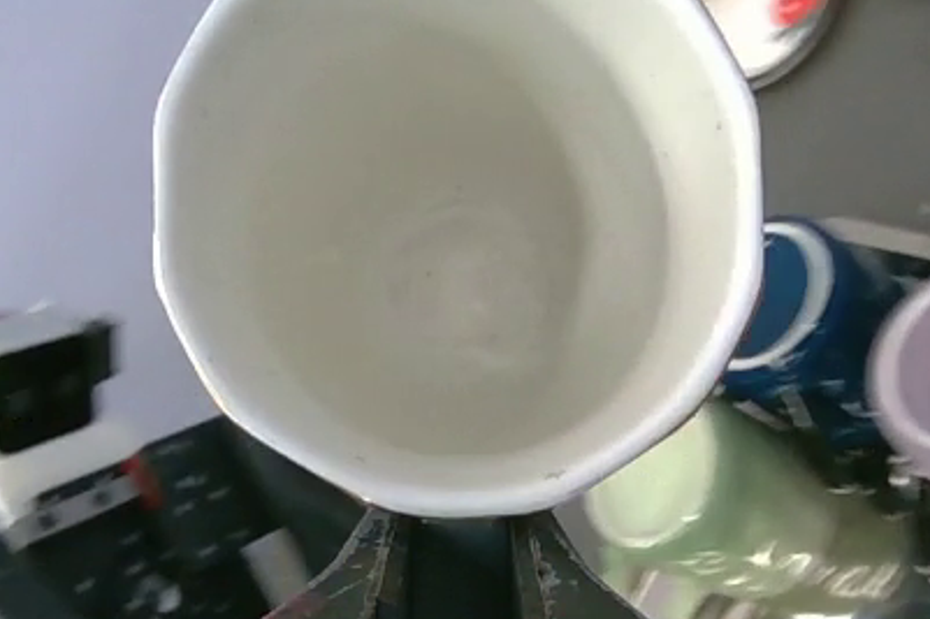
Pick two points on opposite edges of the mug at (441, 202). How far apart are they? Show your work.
Physical size ≈ 7.8 cm
Endpoints: (156, 202), (759, 202)
Size in pixels = 759 - 156 = 603 px
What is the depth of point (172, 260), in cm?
11.6
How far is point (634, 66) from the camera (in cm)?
12.6
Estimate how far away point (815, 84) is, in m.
0.524
